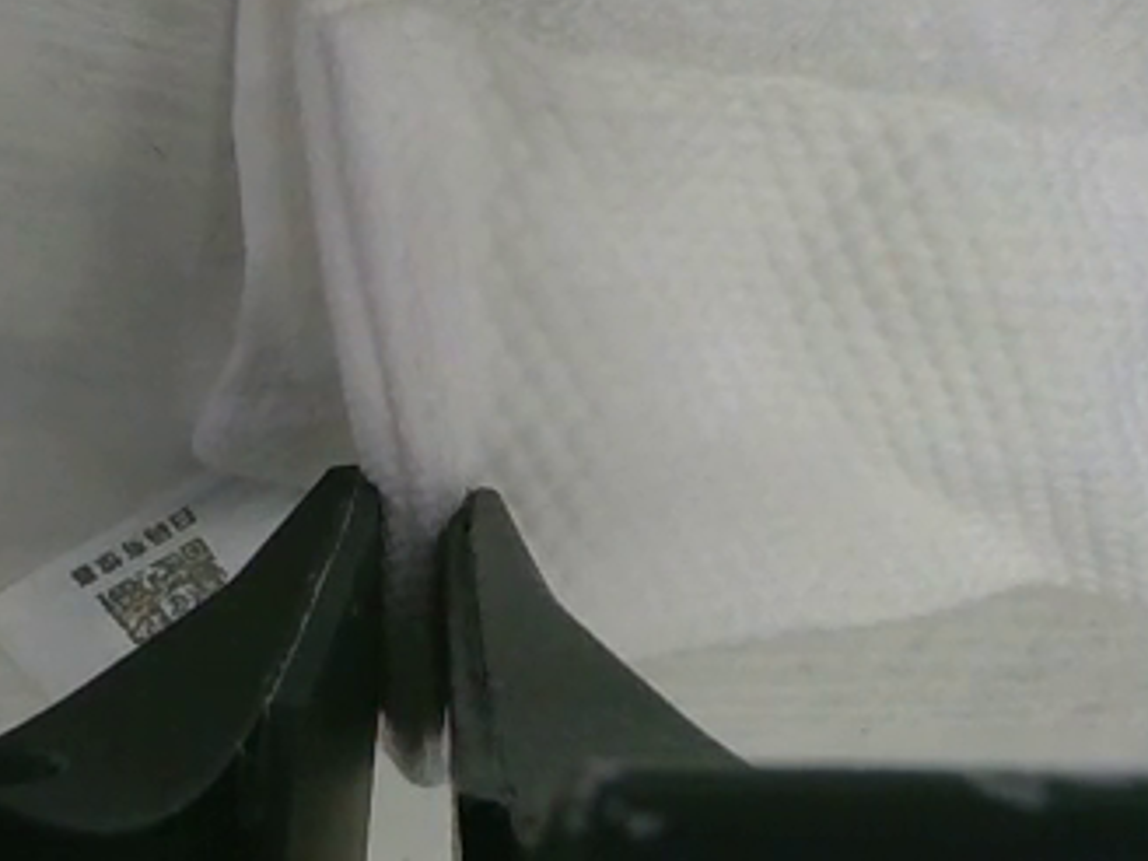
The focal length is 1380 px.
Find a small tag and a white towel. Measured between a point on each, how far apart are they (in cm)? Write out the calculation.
Small tag: at (71, 617), depth: about 16.8 cm
White towel: at (911, 106), depth: about 16.1 cm
Gap in the image plane: about 11.7 cm
Depth gap = 16.8 - 16.1 = 0.7 cm
Distance = sqrt(gap in the image plane^2 + depth gap^2) = sqrt(11.7^2 + 0.7^2) = 11.7 cm
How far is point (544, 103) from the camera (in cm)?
14.9
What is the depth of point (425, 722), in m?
0.141
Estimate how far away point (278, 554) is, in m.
0.117
